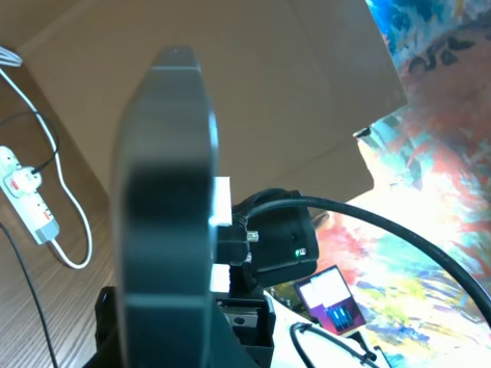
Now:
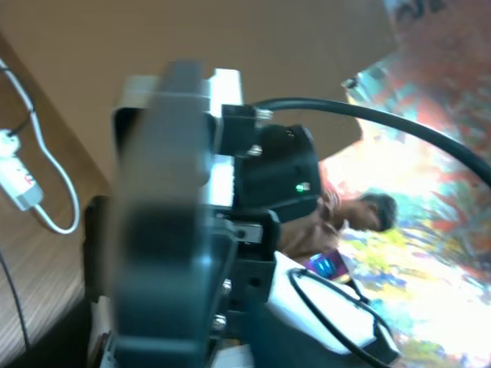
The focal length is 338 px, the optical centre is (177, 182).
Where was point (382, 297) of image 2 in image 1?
[403, 353]
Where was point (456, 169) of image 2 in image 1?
[477, 220]
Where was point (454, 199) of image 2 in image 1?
[476, 250]
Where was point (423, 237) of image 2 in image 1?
[444, 290]
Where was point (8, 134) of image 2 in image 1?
[32, 171]
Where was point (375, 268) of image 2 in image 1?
[394, 320]
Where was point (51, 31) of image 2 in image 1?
[78, 77]
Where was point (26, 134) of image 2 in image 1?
[48, 172]
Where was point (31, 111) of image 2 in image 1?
[55, 151]
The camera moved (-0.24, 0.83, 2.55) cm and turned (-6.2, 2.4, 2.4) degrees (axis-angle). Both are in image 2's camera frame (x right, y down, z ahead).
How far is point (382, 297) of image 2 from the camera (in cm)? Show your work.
Match in image 1: (403, 353)
Lens distortion: small
Corrected for the turn = (403, 353) rotated by (6.2, -2.4, -2.4) degrees = (379, 297)
Shift in x = 379 − 382 = -3 px, too small to triangulate
Depth ≈ 255.4 cm
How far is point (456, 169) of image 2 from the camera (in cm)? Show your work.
Match in image 1: (477, 220)
Lens distortion: small
Corrected for the turn = (477, 220) rotated by (6.2, -2.4, -2.4) degrees = (452, 171)
Shift in x = 452 − 456 = -4 px, too small to triangulate
Depth ≈ 213.0 cm
